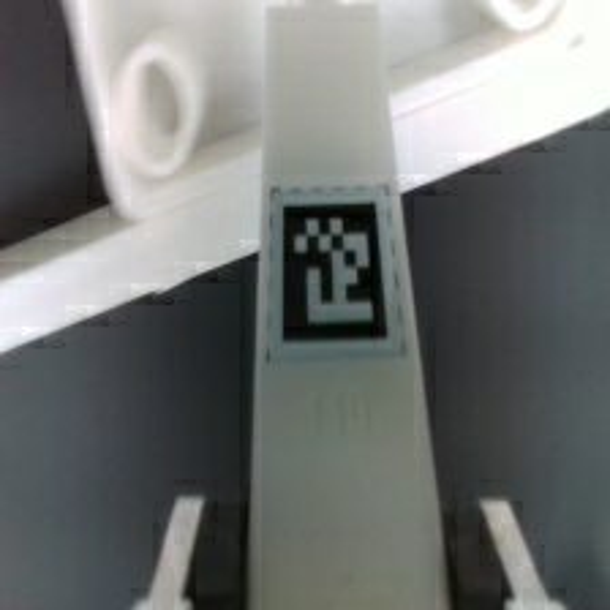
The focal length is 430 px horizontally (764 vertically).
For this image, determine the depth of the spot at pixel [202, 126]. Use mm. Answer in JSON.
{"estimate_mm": 216}
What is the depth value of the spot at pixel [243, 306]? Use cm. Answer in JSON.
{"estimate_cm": 24.6}
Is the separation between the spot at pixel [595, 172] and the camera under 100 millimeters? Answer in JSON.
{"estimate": false}
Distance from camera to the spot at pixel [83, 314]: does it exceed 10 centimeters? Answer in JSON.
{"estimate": true}
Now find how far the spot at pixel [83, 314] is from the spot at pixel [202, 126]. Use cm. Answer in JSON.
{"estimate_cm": 7.9}
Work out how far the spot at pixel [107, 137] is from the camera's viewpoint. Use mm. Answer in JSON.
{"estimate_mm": 194}
